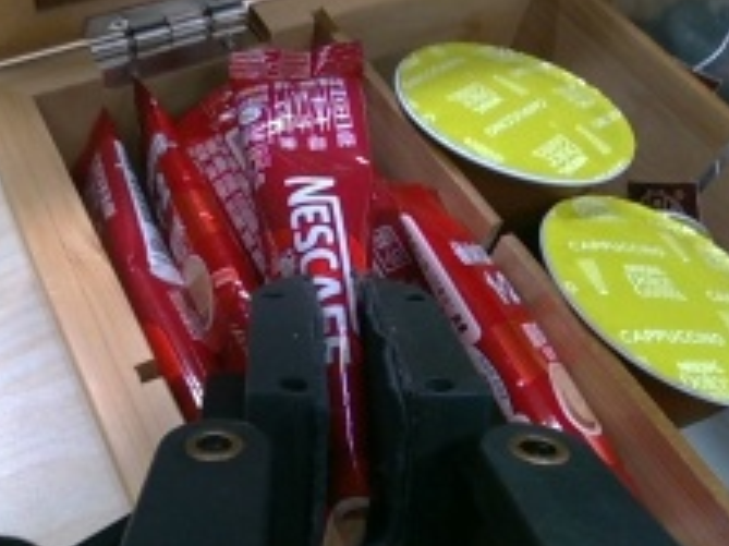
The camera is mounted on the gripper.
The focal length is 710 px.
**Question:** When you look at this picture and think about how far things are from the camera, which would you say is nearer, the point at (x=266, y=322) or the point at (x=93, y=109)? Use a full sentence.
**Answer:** Comparing the point at (x=266, y=322) and the point at (x=93, y=109), the smaller distance from the camera belongs to the point at (x=266, y=322).

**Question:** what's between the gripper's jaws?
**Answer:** a red Nescafe sachet

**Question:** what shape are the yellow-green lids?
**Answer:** They're round and flat, like discs.

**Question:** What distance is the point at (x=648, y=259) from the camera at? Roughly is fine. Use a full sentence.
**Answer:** The camera is separated from the point at (x=648, y=259) by 144 mm.

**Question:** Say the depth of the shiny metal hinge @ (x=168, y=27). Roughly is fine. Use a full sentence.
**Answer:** The z-distance from the camera to the shiny metal hinge @ (x=168, y=27) is 152 mm.

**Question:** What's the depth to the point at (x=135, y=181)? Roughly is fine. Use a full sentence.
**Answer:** In camera coordinates, the point at (x=135, y=181) has a depth of 144 mm.

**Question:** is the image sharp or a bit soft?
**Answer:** a bit soft, low-res

